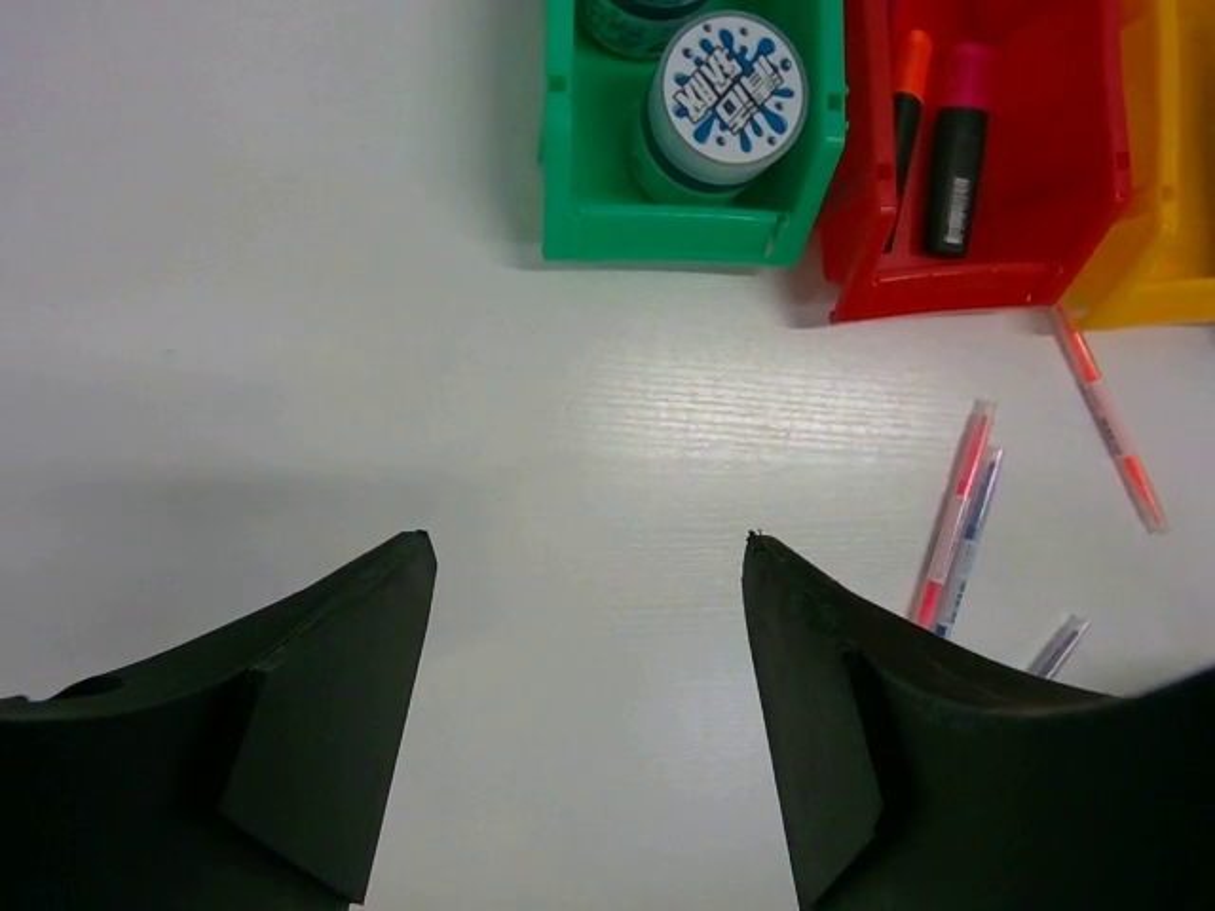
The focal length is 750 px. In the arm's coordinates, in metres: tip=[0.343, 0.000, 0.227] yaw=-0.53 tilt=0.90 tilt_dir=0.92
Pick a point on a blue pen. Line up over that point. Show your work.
Blue pen: pixel (969, 549)
Where the gripper would land: (529, 505)
Error right in the picture ≈ 0.236 m
Error up in the picture ≈ -0.026 m
Picture right, in the arm's axes = (cos(yaw), sin(yaw)) = (cos(-0.53), sin(-0.53)) = (0.863, -0.506)
Picture up, in the arm's axes = (-sin(yaw), cos(yaw)) = (0.506, 0.863)
Move = error right · picture right + error up · picture up = 0.236 · (0.863, -0.506) + (-0.026) · (0.506, 0.863) = (0.191, -0.142) m
Target = tip + move = (0.343, 0.000) + (0.191, -0.142) = (0.534, -0.142) m
Length of the move = √(0.191² + (-0.142)²) = 0.238 m
Lined up to begin with (within 0.02 m)? 0.238 ≥ 0.02, so no
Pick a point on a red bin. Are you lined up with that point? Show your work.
Red bin: pixel (1056, 169)
Where the gripper would land: (529, 505)
Error right in the picture ≈ 0.244 m
Error up in the picture ≈ 0.157 m
Picture right, in the arm's axes = (cos(yaw), sin(yaw)) = (cos(-0.53), sin(-0.53)) = (0.863, -0.506)
Picture up, in the arm's axes = (-sin(yaw), cos(yaw)) = (0.506, 0.863)
Move = error right · picture right + error up · picture up = 0.244 · (0.863, -0.506) + 0.157 · (0.506, 0.863) = (0.290, 0.012) m
Target = tip + move = (0.343, 0.000) + (0.290, 0.012) = (0.633, 0.012) m
Length of the move = √(0.290² + 0.012²) = 0.290 m
Lined up (within 0.02 m)? 0.290 ≥ 0.02, so no
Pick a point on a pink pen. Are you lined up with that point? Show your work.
Pink pen: pixel (931, 587)
Where the gripper would land: (529, 505)
Error right in the picture ≈ 0.215 m
Error up in the picture ≈ -0.047 m
Picture right, in the arm's axes = (cos(yaw), sin(yaw)) = (cos(-0.53), sin(-0.53)) = (0.863, -0.506)
Picture up, in the arm's axes = (-sin(yaw), cos(yaw)) = (0.506, 0.863)
Move = error right · picture right + error up · picture up = 0.215 · (0.863, -0.506) + (-0.047) · (0.506, 0.863) = (0.162, -0.149) m
Target = tip + move = (0.343, 0.000) + (0.162, -0.149) = (0.505, -0.149) m
Length of the move = √(0.162² + (-0.149)²) = 0.220 m
Lined up (within 0.02 m)? 0.220 ≥ 0.02, so no
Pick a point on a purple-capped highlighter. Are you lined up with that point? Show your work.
Purple-capped highlighter: pixel (959, 137)
Where the gripper would land: (529, 505)
Error right in the picture ≈ 0.215 m
Error up in the picture ≈ 0.184 m
Picture right, in the arm's axes = (cos(yaw), sin(yaw)) = (cos(-0.53), sin(-0.53)) = (0.863, -0.506)
Picture up, in the arm's axes = (-sin(yaw), cos(yaw)) = (0.506, 0.863)
Move = error right · picture right + error up · picture up = 0.215 · (0.863, -0.506) + 0.184 · (0.506, 0.863) = (0.279, 0.050) m
Target = tip + move = (0.343, 0.000) + (0.279, 0.050) = (0.622, 0.050) m
Length of the move = √(0.279² + 0.050²) = 0.283 m
Lined up (within 0.02 m)? 0.283 ≥ 0.02, so no
